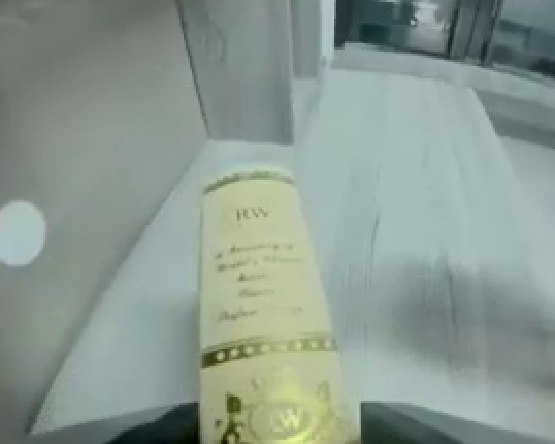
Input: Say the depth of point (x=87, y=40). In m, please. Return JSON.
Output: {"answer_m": 0.218}
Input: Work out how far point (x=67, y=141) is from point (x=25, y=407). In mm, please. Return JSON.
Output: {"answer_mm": 217}
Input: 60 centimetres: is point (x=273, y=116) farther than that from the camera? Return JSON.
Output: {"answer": false}
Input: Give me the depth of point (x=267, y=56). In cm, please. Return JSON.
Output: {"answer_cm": 34.8}
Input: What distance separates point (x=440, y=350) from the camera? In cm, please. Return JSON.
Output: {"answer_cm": 21.4}
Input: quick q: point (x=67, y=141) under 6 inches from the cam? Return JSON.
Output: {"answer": false}
